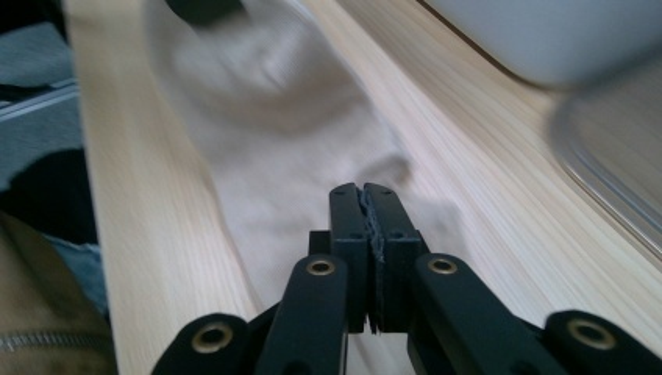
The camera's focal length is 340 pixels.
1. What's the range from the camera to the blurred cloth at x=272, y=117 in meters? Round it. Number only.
0.18
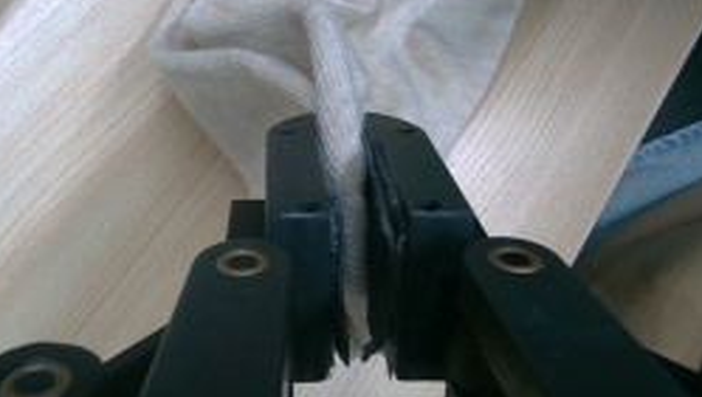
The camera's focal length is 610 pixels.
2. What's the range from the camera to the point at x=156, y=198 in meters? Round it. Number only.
0.16
